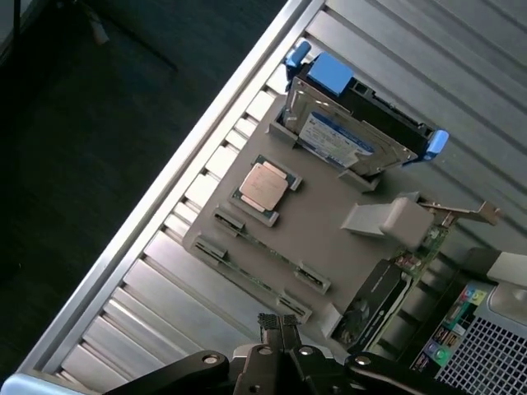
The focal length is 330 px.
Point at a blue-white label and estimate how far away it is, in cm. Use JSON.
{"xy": [330, 140], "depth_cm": 28.5}
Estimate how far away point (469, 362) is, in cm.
28.9
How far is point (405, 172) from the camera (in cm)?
37.4
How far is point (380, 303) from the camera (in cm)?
29.0
